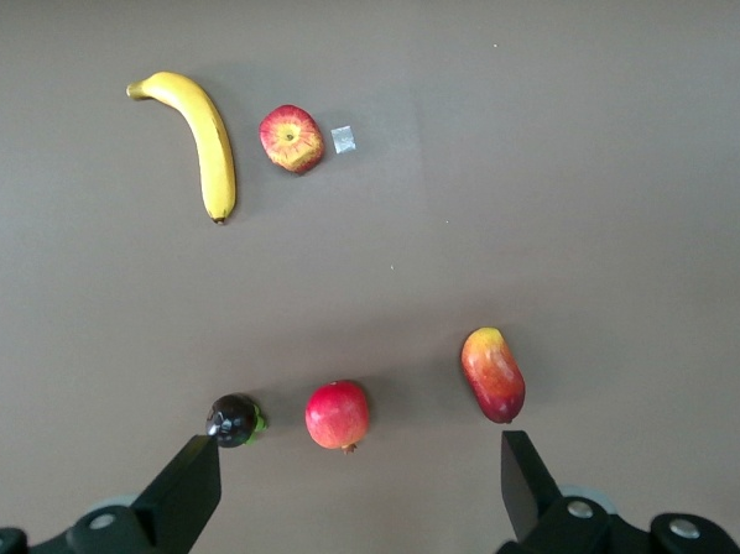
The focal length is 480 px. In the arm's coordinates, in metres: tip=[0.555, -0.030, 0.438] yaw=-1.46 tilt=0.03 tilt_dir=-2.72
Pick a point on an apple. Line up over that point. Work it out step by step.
Apple: pixel (292, 139)
Where the gripper would land: (382, 270)
Error right in the image ≈ -0.096 m
Error up in the image ≈ 0.156 m
Image right, in the arm's axes = (cos(yaw), sin(yaw)) = (cos(-1.46), sin(-1.46)) = (0.111, -0.994)
Image up, in the arm's axes = (-sin(yaw), cos(yaw)) = (0.994, 0.111)
Move = error right * image right + error up * image up = -0.096 * (0.111, -0.994) + 0.156 * (0.994, 0.111) = (0.144, 0.113) m
Goal = tip + move = (0.555, -0.030) + (0.144, 0.113) = (0.699, 0.083) m
Length of the move = sqrt(0.144^2 + 0.113^2) = 0.183 m
Lined up already (within 0.02 m)? 0.183 >= 0.02, so no
